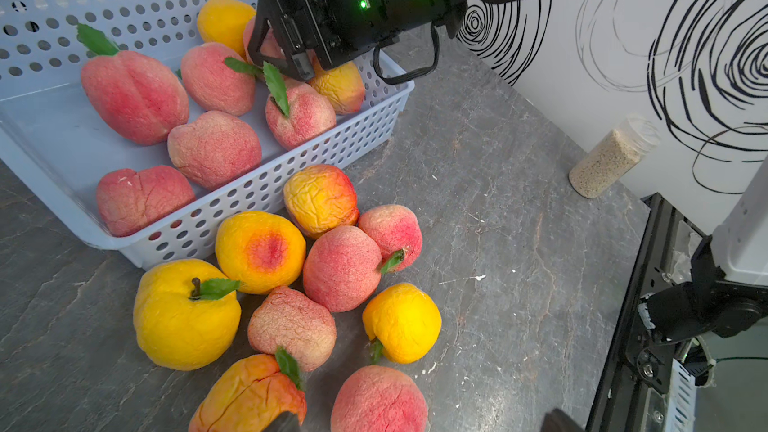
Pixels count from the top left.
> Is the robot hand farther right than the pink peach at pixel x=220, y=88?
Yes
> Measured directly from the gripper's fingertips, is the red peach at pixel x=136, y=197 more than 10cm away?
Yes
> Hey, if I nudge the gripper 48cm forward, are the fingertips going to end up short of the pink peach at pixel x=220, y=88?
No
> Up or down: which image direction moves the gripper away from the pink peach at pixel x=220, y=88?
Down
